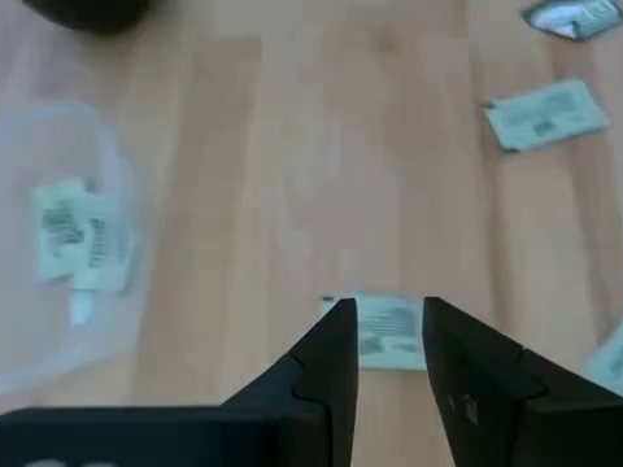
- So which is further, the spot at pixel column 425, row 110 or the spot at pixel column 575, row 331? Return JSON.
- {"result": "spot at pixel column 425, row 110"}
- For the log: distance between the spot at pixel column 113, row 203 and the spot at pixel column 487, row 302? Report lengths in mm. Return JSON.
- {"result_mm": 224}
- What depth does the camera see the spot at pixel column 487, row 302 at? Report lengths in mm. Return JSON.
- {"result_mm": 204}
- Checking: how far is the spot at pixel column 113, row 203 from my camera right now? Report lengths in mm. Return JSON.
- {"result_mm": 267}
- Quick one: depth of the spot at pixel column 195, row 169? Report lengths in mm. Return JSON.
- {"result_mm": 265}
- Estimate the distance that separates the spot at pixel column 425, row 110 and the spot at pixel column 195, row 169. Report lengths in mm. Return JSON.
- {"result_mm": 145}
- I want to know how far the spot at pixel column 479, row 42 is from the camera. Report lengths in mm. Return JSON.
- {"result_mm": 260}
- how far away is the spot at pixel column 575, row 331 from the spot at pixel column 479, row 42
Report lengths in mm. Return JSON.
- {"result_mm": 185}
